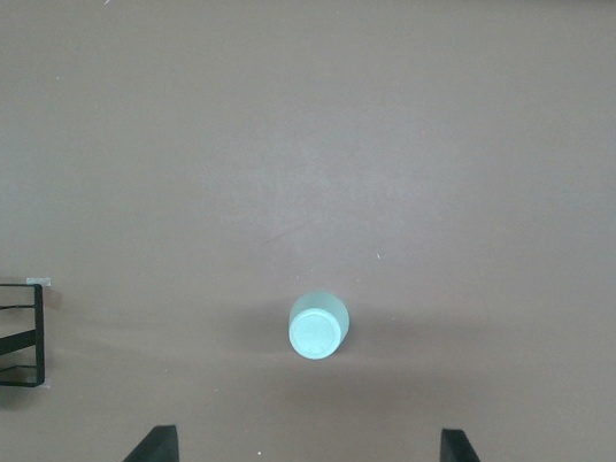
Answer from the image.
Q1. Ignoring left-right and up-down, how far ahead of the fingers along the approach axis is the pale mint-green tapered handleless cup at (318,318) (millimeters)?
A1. 313 mm

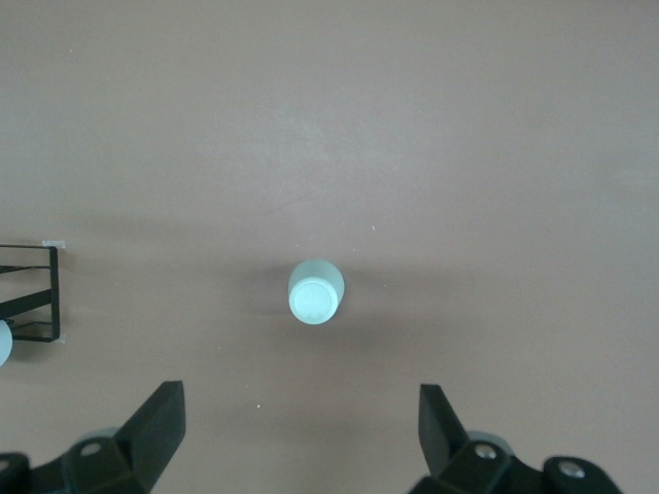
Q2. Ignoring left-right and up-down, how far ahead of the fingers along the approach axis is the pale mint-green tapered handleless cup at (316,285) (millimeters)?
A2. 291 mm

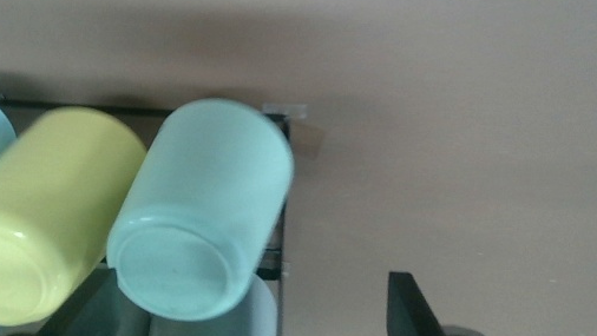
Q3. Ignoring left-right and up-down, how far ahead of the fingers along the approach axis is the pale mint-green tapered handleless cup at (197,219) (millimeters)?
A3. 5 mm

